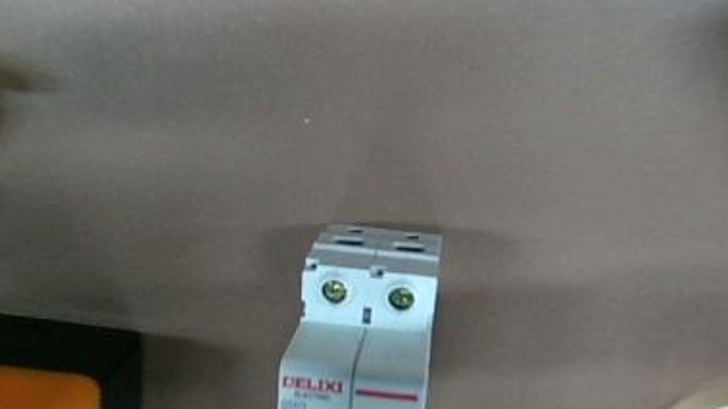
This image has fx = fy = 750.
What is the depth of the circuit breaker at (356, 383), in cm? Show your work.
Physical size ≈ 3.6 cm
Edges: (278, 376), (427, 391)
Size in pixels = √((427 - 278)² + (391 - 376)²) = 150 px
Depth = focal length × physical size / size in pixels = 750 × 3.6 / 150 = 18.0 cm
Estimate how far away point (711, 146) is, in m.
0.224
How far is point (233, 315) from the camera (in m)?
0.246
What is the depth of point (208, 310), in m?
0.246
